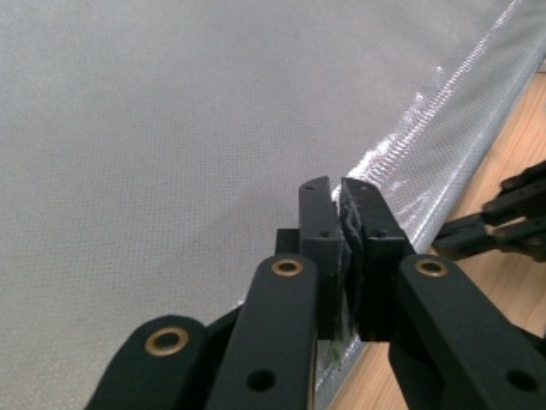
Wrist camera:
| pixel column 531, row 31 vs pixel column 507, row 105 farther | pixel column 531, row 31 |
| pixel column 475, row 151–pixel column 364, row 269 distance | 7.6 cm |
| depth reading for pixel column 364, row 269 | 8.2 cm |
